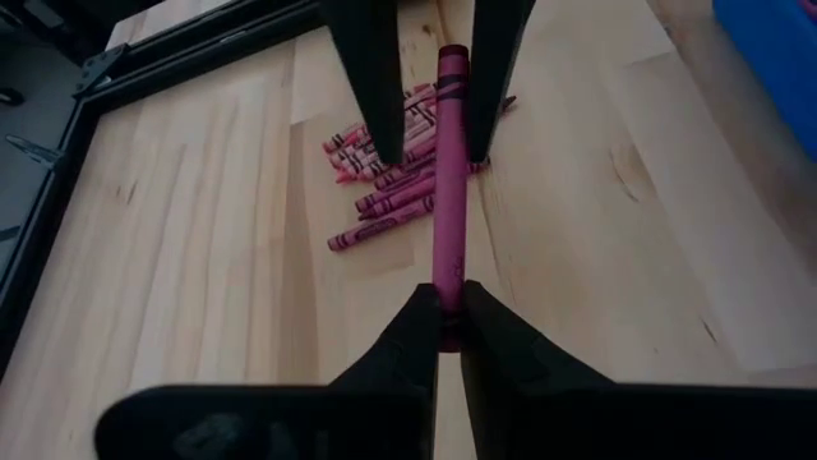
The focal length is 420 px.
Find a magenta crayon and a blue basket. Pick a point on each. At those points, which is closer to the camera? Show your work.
Magenta crayon: at (452, 65), depth ≈ 10.8 cm
Blue basket: at (770, 26), depth ≈ 19.9 cm
Depths: 10.8 < 19.9
Answer: magenta crayon
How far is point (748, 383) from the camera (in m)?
0.170
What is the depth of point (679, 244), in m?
0.203
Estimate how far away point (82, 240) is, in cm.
36.3
